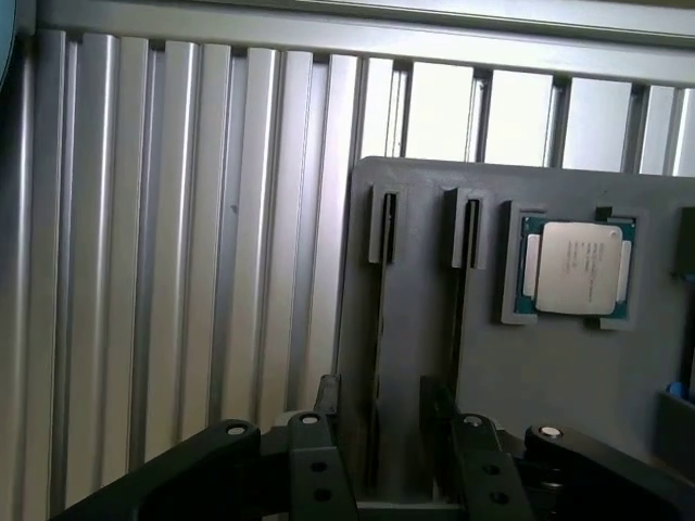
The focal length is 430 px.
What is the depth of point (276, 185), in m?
0.212
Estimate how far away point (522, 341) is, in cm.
21.0
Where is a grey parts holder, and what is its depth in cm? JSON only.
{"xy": [430, 254], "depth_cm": 20.7}
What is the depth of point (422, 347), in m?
0.210
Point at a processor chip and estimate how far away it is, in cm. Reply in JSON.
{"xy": [578, 279], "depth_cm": 19.5}
